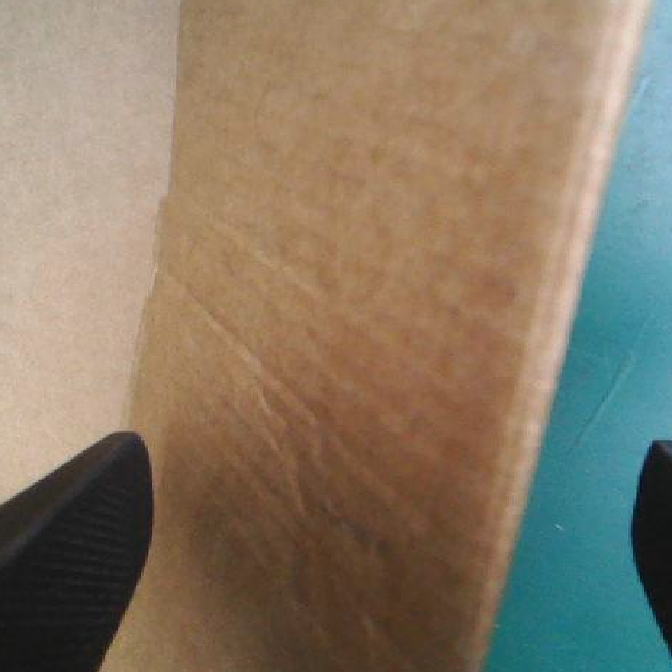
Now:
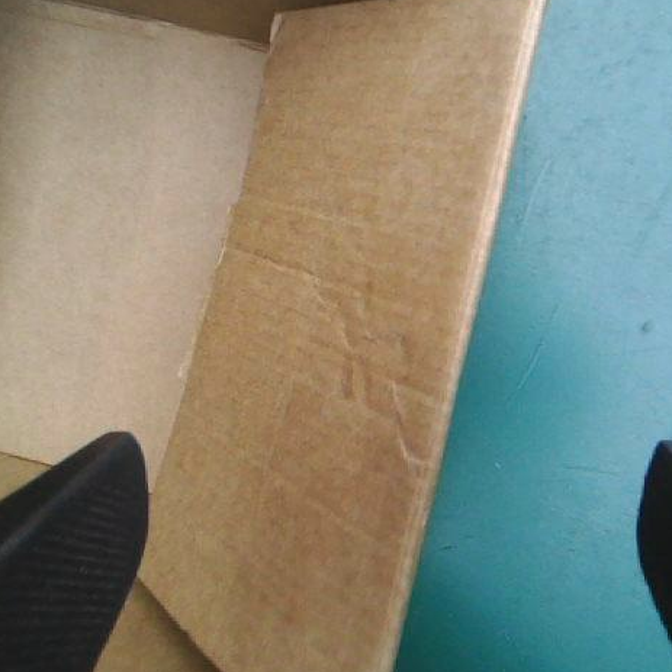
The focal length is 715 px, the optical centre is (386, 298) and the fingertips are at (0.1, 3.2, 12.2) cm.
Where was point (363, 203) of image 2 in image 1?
[314, 251]
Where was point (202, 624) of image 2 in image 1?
out of view
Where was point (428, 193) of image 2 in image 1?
[419, 264]
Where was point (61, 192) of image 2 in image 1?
out of view
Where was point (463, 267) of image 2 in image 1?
[489, 452]
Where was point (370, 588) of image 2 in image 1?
out of view
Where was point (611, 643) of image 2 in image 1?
out of view
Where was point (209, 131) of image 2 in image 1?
[111, 52]
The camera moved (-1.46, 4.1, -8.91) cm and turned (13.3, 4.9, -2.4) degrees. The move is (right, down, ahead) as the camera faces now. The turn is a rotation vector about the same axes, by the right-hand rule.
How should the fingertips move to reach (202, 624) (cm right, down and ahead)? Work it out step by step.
Match in image 1: out of view, so can't triangulate
Estimated depth ≈ 19.0 cm
Right of the camera = (x − centre x) × depth ÷ focal length = (202 − 386) × 19.0 ÷ 715 = -4.9 cm
Down from the camera = (y − centre y) × depth ÷ focal length = (624 − 298) × 19.0 ÷ 715 = 8.7 cm
From the fingertips = (right, down, depth) − fingertips = (-4.9, 8.7, 19.0) − (0.1, 3.2, 12.2) = (-5.0, 5.5, 6.8) cm
Would the fingertips close on that exact spot? no
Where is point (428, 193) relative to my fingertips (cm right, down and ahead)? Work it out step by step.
Match in image 1: (419, 264)
Lens distortion: small
With the camera's turn undone = (419, 264) rotated by (-13.3, -4.9, 2.4) degrees = (355, 432)
Parallax in y = 432 − 193 = 239 px
Pixels from centre = 432 − 298 = 134 px
Depth = (focal length × move down − pixels from centre × move ahead) ÷ parallax = (715 × 4.1 − 134 × (-8.91)) ÷ 239 = (2931.5 − (-1193.94)) ÷ 239 = 4125.44 ÷ 239 = 17.3 cm
Right of the camera = (x − centre x) × depth ÷ focal length = (428 − 386) × 17.3 ÷ 715 = 1.0 cm
Down from the camera = (y − centre y) × depth ÷ focal length = (193 − 298) × 17.3 ÷ 715 = -2.5 cm
From the fingertips = (right, down, depth) − fingertips = (1.0, -2.5, 17.3) − (0.1, 3.2, 12.2) = (0.9, -5.7, 5.1) cm
Would the fingertips close on that exact spot? no
